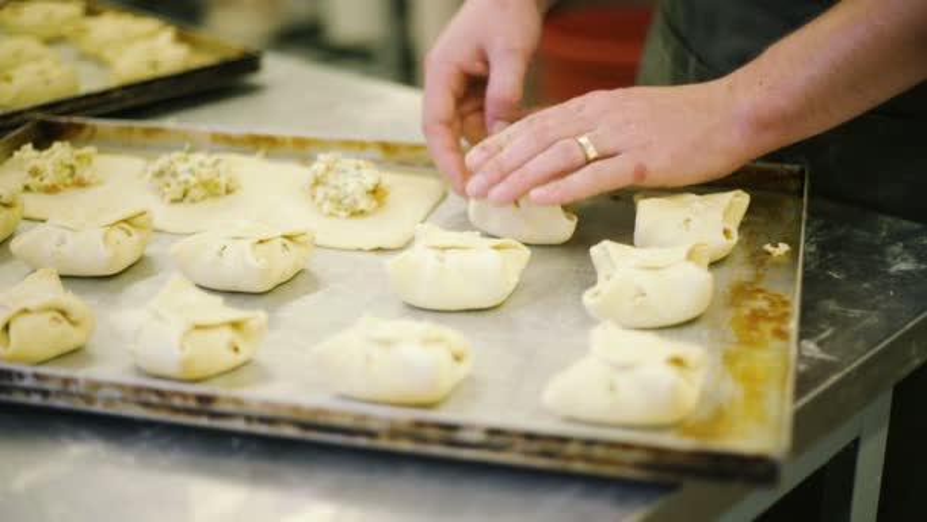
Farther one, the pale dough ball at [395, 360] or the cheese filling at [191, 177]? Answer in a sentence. Comparing the pale dough ball at [395, 360] with the cheese filling at [191, 177], the object at greater depth is the cheese filling.
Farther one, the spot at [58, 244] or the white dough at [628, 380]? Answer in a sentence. Comparing the spot at [58, 244] with the white dough at [628, 380], the object at greater depth is the spot at [58, 244].
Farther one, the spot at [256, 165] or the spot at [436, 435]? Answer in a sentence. Comparing the spot at [256, 165] with the spot at [436, 435], the object at greater depth is the spot at [256, 165].
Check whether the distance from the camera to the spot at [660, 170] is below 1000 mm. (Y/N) Y.
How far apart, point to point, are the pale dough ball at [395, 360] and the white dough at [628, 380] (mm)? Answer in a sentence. A straight line from the pale dough ball at [395, 360] to the white dough at [628, 380] would be 113 mm long.
